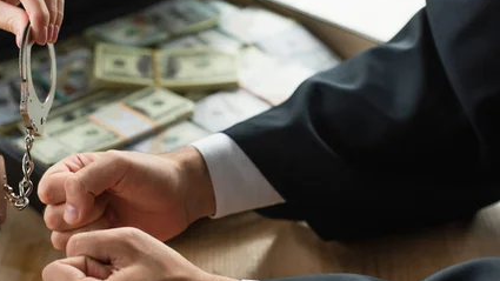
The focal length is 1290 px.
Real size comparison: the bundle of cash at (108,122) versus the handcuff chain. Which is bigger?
The bundle of cash.

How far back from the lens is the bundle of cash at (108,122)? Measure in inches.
About 44.4 in.

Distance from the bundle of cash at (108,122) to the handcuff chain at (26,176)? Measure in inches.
About 9.9 in.

